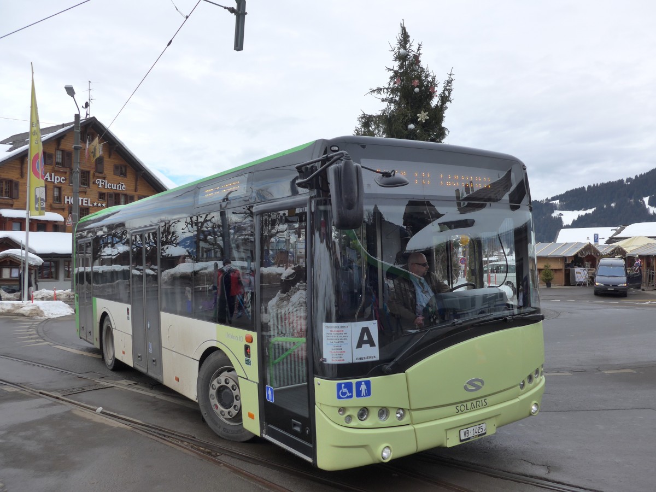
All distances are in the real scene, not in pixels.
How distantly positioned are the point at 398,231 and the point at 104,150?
152 feet

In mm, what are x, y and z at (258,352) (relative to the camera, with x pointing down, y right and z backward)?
(984, -642, -5090)

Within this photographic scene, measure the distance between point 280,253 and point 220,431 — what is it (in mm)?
2313

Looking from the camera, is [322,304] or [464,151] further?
[464,151]

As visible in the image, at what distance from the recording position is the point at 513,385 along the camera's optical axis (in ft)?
16.0

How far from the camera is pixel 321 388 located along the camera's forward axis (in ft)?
13.9

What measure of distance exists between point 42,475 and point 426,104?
12652mm

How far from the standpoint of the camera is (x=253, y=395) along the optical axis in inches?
204

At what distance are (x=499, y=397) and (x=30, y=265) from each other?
1240 inches

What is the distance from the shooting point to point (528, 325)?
5.05 meters

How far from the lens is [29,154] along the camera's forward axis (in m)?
22.9

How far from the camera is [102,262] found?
396 inches

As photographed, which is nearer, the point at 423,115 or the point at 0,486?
the point at 0,486

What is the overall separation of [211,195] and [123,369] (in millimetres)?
5483

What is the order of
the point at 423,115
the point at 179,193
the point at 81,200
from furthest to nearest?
the point at 81,200
the point at 423,115
the point at 179,193

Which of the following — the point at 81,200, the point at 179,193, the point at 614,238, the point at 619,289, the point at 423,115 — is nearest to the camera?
the point at 179,193

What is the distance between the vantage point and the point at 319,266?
14.0 feet

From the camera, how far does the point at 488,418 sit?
4.70m

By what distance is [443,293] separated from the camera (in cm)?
458

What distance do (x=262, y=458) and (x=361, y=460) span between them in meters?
1.54

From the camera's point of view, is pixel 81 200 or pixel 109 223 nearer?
pixel 109 223

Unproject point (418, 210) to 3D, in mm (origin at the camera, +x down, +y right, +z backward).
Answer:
(-291, 747, -4562)

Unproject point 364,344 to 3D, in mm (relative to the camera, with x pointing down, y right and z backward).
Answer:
(744, 280, -4191)
